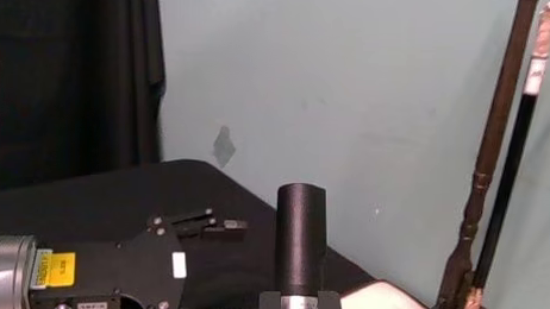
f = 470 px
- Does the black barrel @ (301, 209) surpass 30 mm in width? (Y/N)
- N
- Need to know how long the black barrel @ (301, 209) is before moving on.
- It's about 41 mm long.
